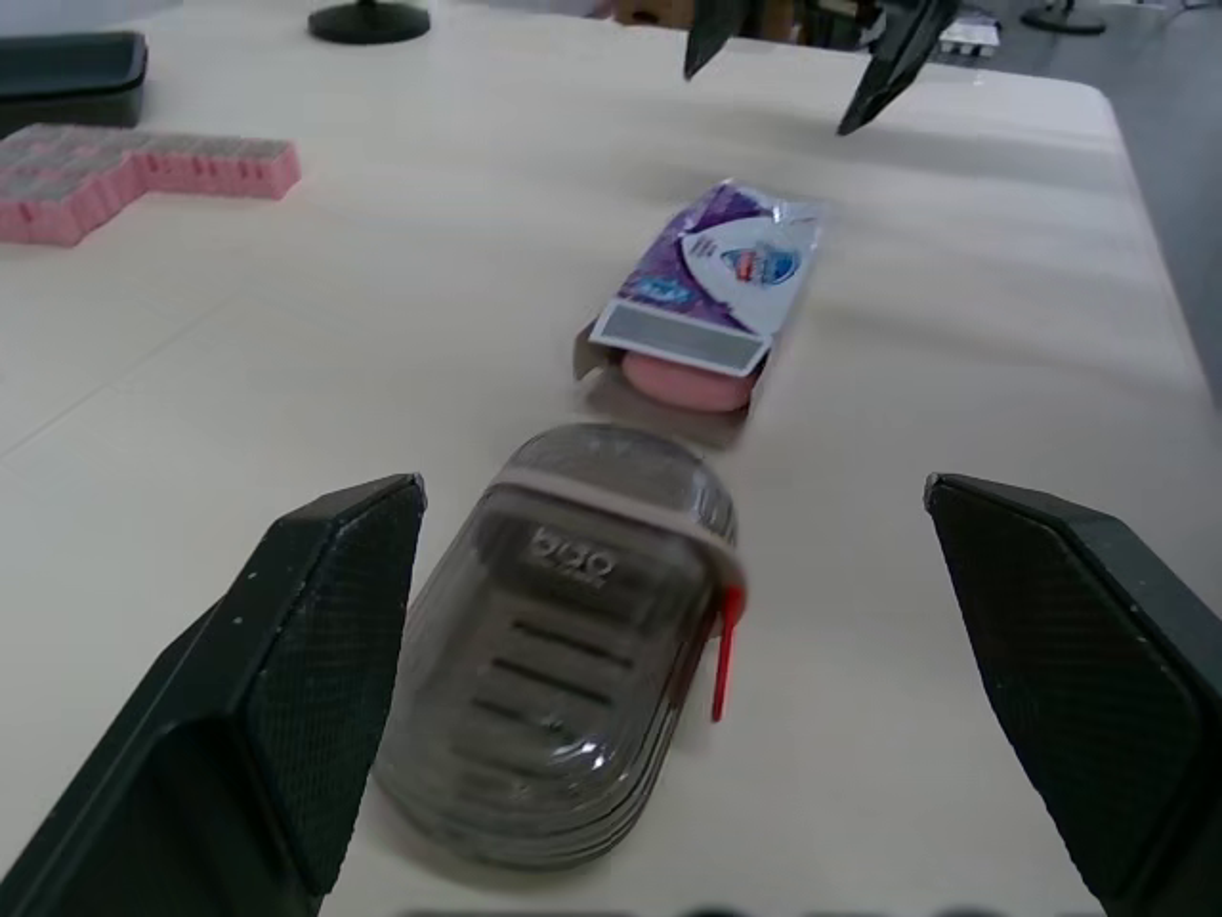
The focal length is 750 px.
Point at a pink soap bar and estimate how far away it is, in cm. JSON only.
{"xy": [673, 383], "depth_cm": 26.0}
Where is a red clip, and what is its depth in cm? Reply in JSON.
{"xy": [736, 600], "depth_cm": 18.6}
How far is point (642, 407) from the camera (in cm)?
27.7
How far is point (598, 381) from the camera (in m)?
0.29
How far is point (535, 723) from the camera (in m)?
0.16
